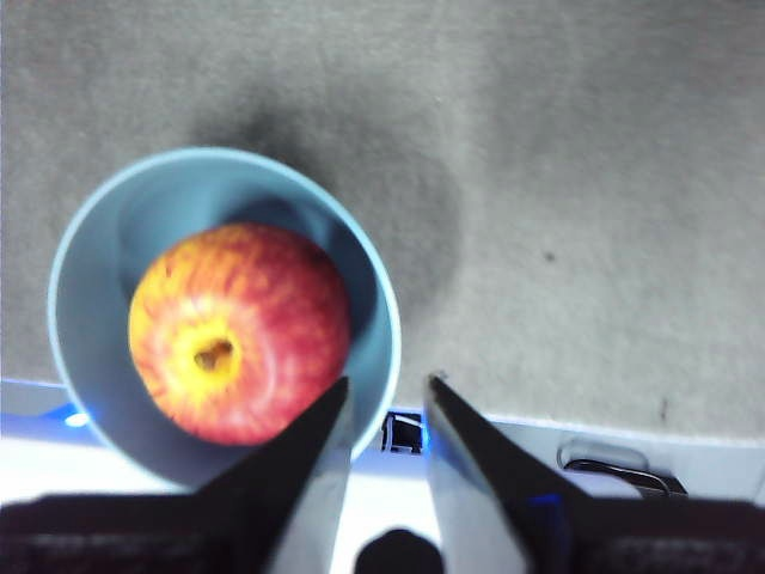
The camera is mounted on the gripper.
The lateral correction needed for the apple at x=240, y=319 is to the left.
The planar move that aligns the end effector with the blue bowl at x=176, y=194 is 7.9cm left and 3.2cm up.
The remaining forward travel before the fingers are even with the apple at x=240, y=319 is 3.5cm.
